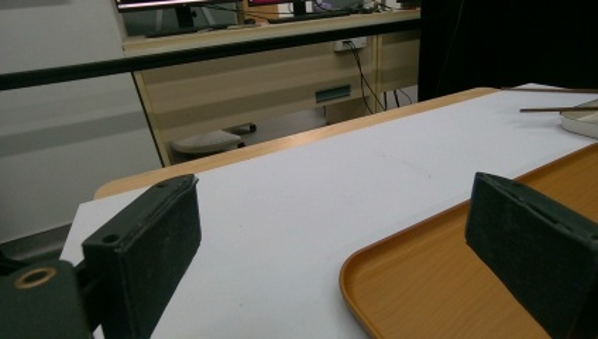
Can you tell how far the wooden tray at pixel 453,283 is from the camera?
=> 20.6cm
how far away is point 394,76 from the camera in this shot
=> 170.1cm
